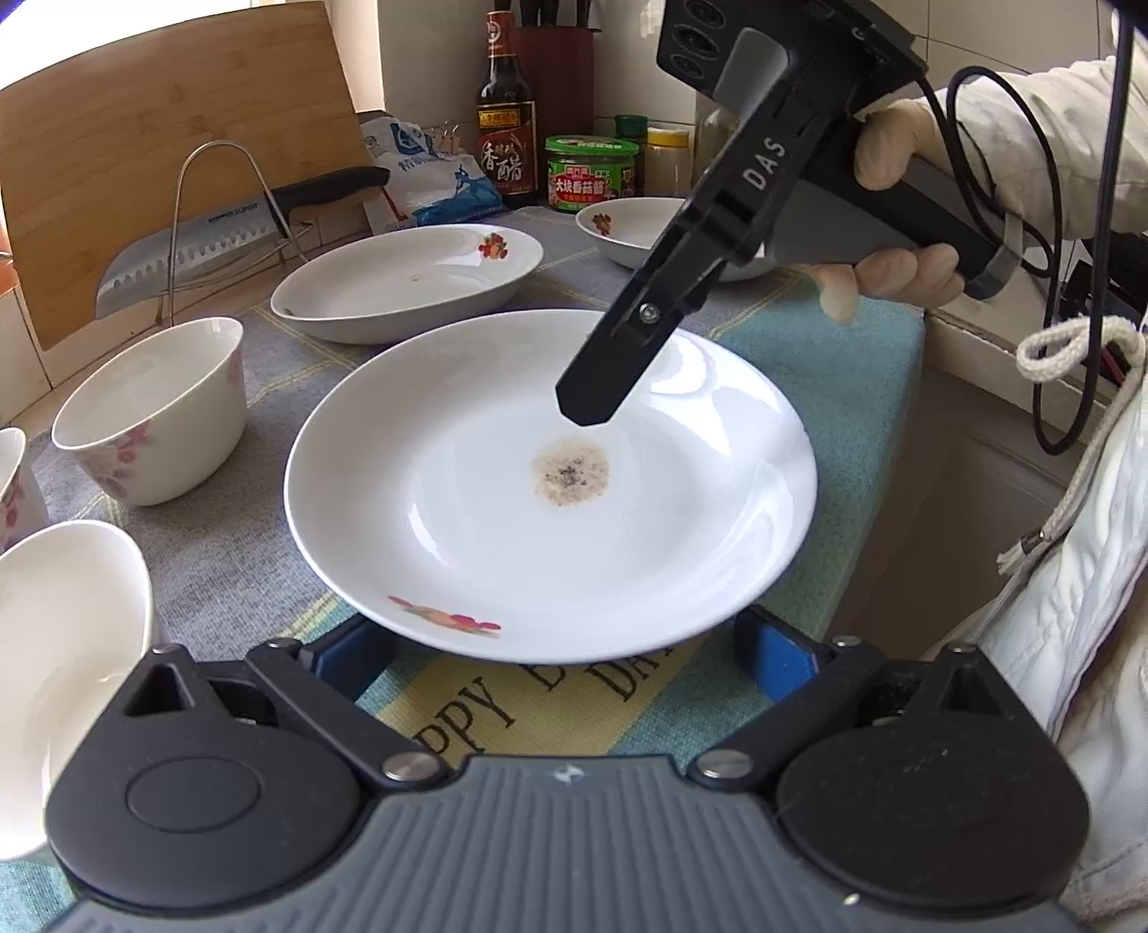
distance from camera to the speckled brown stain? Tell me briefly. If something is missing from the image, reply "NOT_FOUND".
Around 0.188 m.
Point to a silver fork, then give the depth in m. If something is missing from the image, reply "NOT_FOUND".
NOT_FOUND
